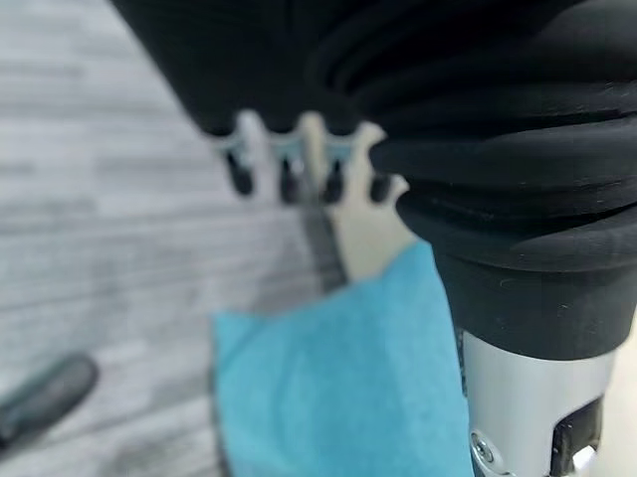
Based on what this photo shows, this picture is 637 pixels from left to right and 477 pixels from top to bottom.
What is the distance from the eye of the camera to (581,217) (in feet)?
0.20

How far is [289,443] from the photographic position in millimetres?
329

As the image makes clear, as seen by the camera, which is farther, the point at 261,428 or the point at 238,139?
the point at 261,428

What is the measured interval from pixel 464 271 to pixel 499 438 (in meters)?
0.07

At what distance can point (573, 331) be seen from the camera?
2.97 inches

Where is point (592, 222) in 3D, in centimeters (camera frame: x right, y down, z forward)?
(5.3, -0.7, 6.2)

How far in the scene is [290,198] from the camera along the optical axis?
0.16 meters

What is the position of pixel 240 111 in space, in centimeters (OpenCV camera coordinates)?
(-2.7, -4.5, 9.8)

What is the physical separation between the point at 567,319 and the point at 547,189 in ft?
0.12

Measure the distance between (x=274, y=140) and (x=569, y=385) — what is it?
0.415 ft

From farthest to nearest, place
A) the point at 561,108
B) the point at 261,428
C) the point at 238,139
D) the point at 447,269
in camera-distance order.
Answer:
the point at 261,428 → the point at 238,139 → the point at 447,269 → the point at 561,108

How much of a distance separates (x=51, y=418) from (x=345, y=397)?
391 millimetres

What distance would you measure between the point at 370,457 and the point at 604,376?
0.24m

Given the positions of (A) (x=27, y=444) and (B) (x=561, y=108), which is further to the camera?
(A) (x=27, y=444)

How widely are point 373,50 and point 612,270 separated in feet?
0.24

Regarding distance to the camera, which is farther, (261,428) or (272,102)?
(261,428)

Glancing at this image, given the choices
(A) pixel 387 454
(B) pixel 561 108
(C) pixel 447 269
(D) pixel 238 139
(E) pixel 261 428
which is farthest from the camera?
(E) pixel 261 428

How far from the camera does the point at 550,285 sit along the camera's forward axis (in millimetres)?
72

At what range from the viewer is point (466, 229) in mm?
71

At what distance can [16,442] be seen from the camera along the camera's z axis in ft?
1.23

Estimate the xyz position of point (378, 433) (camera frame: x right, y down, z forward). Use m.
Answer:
(0.047, 0.158, 0.278)

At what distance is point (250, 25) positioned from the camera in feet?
0.22

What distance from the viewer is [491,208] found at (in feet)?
0.23
